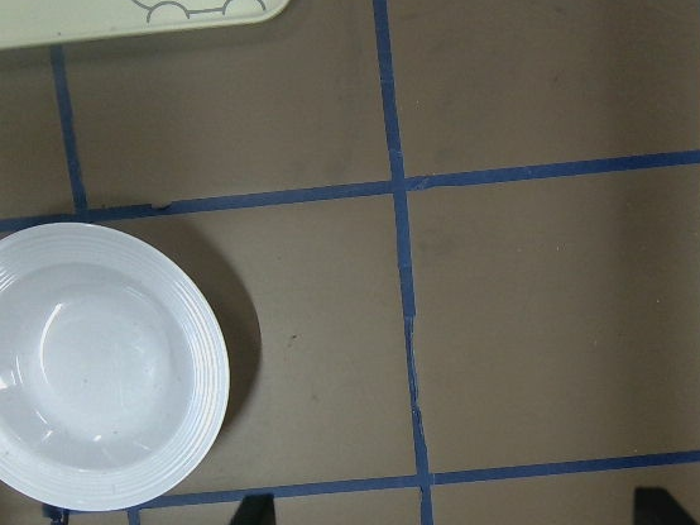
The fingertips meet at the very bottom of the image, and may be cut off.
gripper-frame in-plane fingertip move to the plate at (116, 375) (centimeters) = 24.4 to the left and 3.6 down
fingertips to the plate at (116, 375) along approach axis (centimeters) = 30.4
